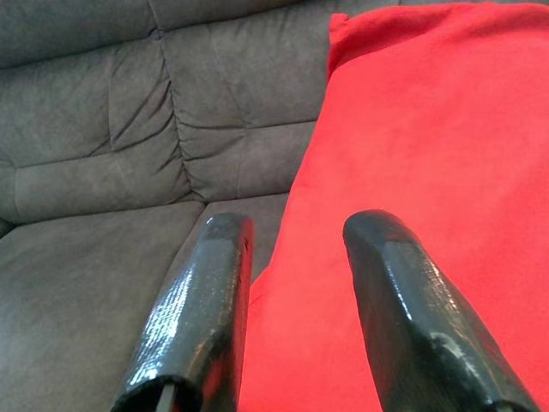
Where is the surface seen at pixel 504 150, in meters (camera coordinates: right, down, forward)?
(0.216, -0.051, 0.328)

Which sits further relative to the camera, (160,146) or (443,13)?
(160,146)

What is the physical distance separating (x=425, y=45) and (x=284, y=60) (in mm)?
215

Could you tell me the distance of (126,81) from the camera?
64.3 centimetres

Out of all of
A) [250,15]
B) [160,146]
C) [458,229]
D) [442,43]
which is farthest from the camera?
[160,146]

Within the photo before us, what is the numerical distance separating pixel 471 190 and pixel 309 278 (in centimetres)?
16.7

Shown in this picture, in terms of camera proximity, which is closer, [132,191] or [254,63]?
[254,63]

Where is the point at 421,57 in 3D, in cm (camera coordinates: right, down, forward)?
(18.8, -19.1, 44.9)

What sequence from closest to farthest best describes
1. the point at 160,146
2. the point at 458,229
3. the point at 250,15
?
the point at 458,229
the point at 250,15
the point at 160,146

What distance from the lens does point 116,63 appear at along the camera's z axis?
640 mm

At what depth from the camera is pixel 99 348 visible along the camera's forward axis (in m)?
0.438

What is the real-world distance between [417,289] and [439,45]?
0.480 meters

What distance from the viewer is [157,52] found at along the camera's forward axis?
0.627 m

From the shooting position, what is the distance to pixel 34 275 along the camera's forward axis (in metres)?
0.571

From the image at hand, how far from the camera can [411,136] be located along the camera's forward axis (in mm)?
385

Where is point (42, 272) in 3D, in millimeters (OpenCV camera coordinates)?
(-390, 113, 574)

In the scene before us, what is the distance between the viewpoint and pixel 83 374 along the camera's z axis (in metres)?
0.414

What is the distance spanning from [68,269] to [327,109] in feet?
1.595

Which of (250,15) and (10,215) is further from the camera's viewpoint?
(10,215)

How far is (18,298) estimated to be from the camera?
530mm

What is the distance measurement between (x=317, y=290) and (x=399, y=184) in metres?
0.136

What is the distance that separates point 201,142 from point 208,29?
0.638ft

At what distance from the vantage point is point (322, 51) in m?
0.547
